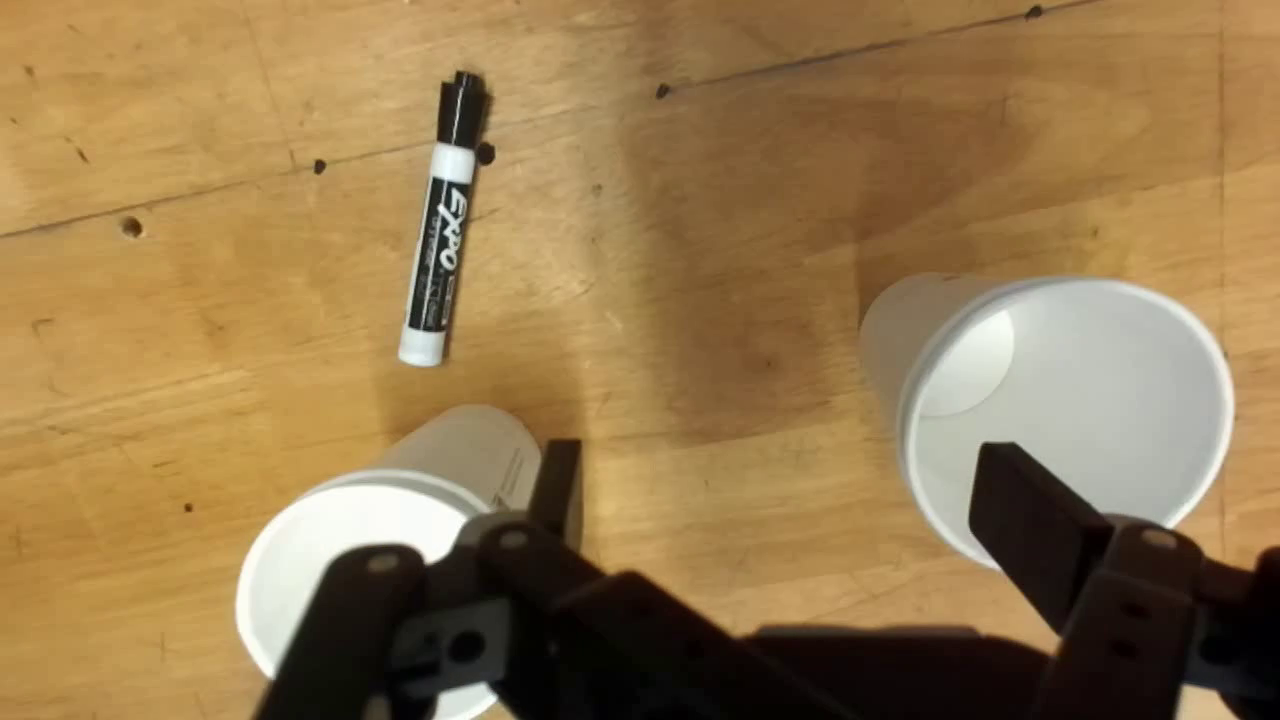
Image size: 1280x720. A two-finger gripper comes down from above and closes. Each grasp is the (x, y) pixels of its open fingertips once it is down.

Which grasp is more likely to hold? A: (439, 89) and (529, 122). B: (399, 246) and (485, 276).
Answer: B

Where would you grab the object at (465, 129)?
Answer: [[405, 213], [493, 234]]

